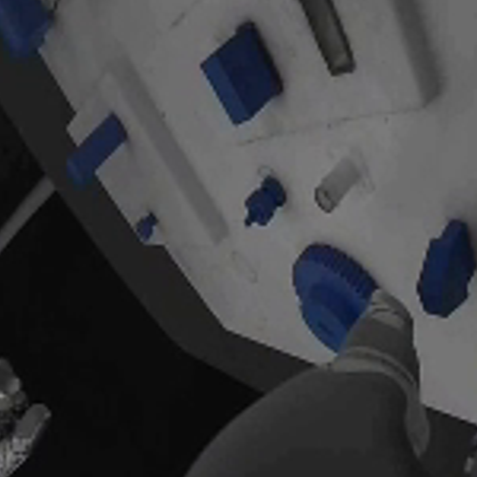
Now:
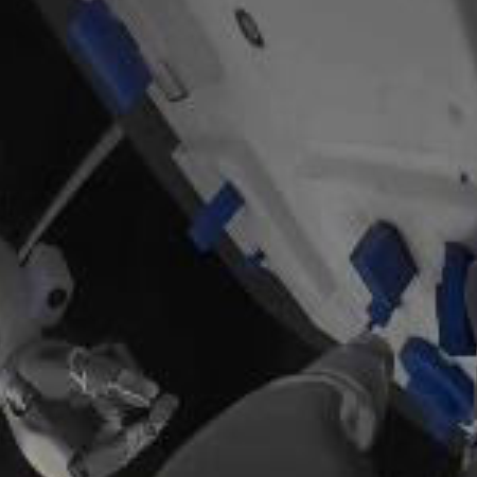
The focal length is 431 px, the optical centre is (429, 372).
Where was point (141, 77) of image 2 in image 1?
[33, 16]
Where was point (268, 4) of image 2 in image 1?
out of view
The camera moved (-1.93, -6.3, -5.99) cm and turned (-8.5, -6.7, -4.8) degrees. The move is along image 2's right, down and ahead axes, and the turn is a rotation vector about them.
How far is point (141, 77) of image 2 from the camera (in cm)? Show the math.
In image 1: (33, 16)
Lens distortion: too large to triangulate
Estimated depth ≈ 21.2 cm
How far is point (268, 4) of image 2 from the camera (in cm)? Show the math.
In image 1: out of view, so can't triangulate
Estimated depth ≈ 11.4 cm
